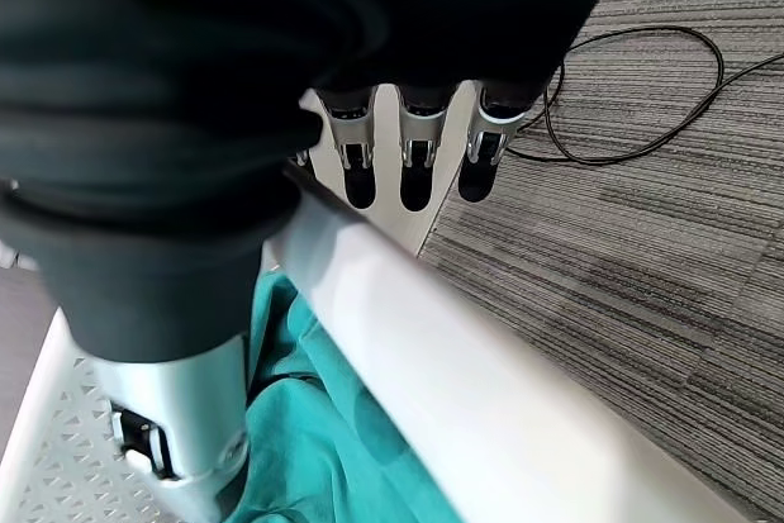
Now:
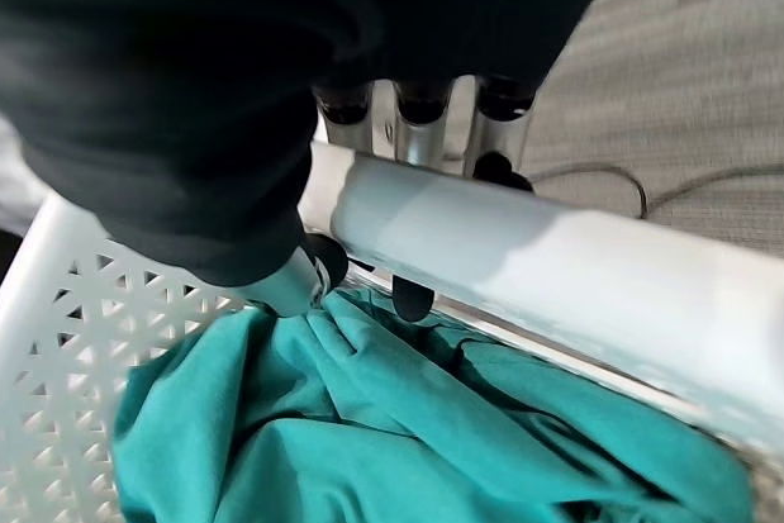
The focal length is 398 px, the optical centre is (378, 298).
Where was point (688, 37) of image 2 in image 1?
out of view
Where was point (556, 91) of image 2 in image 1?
out of view
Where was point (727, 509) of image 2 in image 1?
out of view
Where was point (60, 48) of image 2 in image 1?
on the gripper
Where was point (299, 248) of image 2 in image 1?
on the gripper
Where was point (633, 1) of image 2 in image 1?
out of view
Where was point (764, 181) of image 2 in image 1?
out of view
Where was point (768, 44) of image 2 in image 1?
out of view
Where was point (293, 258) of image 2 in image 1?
on the gripper
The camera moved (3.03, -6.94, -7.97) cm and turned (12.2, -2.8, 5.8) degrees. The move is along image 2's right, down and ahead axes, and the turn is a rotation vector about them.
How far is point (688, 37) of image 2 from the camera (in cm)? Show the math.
Match in image 1: out of view, so can't triangulate
Depth ≈ 64.6 cm
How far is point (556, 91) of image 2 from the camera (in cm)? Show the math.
Match in image 1: out of view, so can't triangulate
Depth ≈ 79.7 cm
